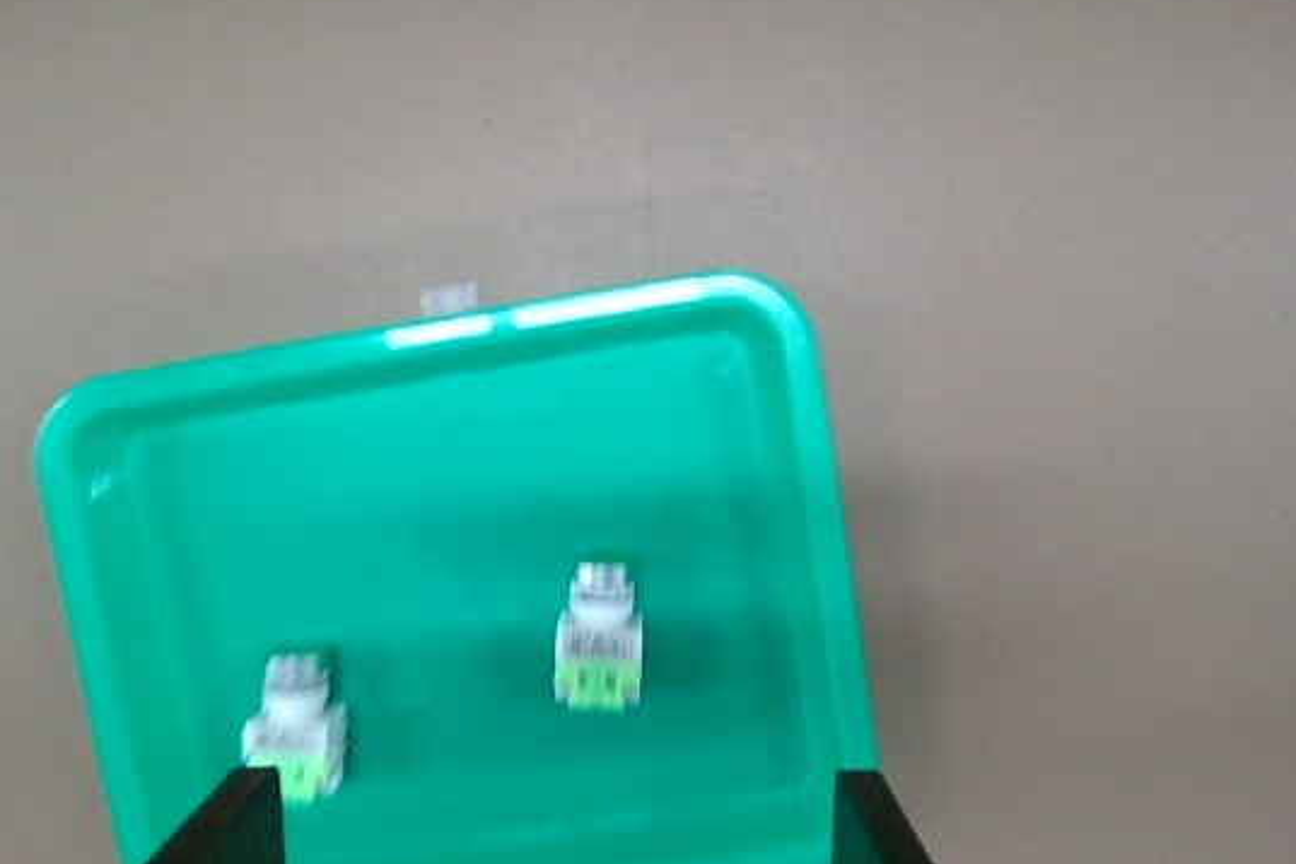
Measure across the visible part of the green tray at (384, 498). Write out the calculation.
Physical size ≈ 33.1 cm
Opposite edges: (85, 687), (846, 560)
Apparent size = √((846 − 85)² + (687 − 560)²) = 772 px
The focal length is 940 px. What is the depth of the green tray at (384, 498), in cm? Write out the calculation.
Distance = focal length × physical size ÷ apparent size = 940 × 33.1 ÷ 772 = 40.3 cm
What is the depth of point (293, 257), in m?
0.412
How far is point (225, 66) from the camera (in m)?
0.405
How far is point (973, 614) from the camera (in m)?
0.421
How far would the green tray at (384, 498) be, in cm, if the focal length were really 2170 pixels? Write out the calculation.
Distance = focal length × physical size ÷ apparent size = 2170 × 33.1 ÷ 772 = 93.0 cm
